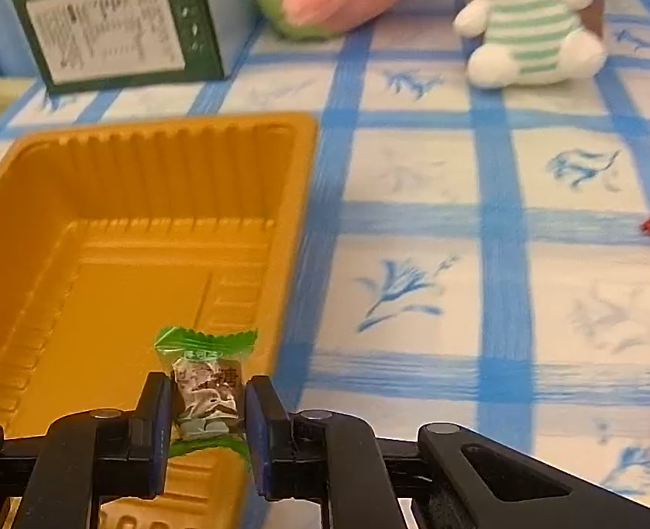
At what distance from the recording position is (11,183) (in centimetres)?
34.2

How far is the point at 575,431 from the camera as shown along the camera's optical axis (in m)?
0.251

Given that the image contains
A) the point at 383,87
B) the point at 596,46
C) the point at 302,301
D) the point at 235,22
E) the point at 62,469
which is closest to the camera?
the point at 62,469

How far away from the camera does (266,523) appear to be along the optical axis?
0.237 m

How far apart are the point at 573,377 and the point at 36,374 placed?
29.3cm

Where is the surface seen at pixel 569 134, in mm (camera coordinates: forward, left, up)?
(397, -185, 93)

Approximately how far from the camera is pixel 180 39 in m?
0.483

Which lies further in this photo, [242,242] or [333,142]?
[333,142]

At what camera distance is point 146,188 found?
370 millimetres

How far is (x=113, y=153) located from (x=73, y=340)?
0.126 meters

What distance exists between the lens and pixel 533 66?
16.57 inches

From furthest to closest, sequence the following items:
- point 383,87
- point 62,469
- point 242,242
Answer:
1. point 383,87
2. point 242,242
3. point 62,469

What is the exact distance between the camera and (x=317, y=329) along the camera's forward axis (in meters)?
0.310

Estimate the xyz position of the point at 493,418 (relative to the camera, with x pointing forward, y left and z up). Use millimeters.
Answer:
(263, -83, -72)

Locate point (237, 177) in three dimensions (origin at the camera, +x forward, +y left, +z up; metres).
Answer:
(0.358, 0.054, 0.055)

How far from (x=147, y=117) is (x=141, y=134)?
149mm

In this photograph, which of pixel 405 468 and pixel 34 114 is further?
pixel 34 114

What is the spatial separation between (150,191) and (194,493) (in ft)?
0.674

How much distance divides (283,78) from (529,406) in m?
0.358

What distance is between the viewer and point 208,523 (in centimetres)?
17.7

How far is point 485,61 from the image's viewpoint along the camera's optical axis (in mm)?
423

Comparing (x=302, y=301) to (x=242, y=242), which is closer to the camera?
(x=302, y=301)

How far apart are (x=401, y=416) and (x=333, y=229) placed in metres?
0.134
